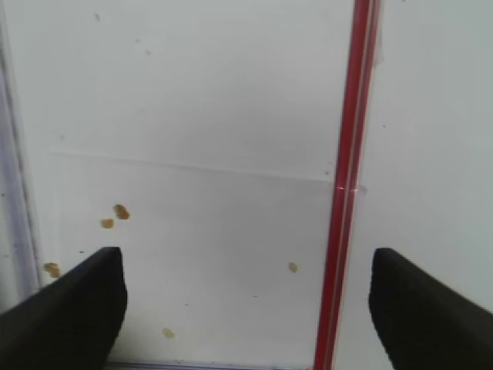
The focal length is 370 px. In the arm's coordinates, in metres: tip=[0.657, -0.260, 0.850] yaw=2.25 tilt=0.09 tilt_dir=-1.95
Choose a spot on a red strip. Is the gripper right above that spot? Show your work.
Red strip: pixel (365, 15)
Going straight down, the gripper lands at: (253, 195)
Offset right in the image ≈ 0.047 m
Offset up in the image ≈ 0.084 m
Image right, in the arm's axes = (cos(yaw), sin(yaw)) = (cos(2.25), sin(2.25)) = (-0.628, 0.778)
Image up, in the arm's axes = (-sin(yaw), cos(yaw)) = (-0.778, -0.628)
Move = offset right × image right + offset up × image up = 0.047 × (-0.628, 0.778) + 0.084 × (-0.778, -0.628) = (-0.095, -0.016) m
Goal = tip + move = (0.657, -0.260) + (-0.095, -0.016) = (0.562, -0.276) m
Distance to move = √((-0.095)² + (-0.016)²) = 0.096 m
Lined up (within 0.02 m)? 0.096 ≥ 0.02, so no
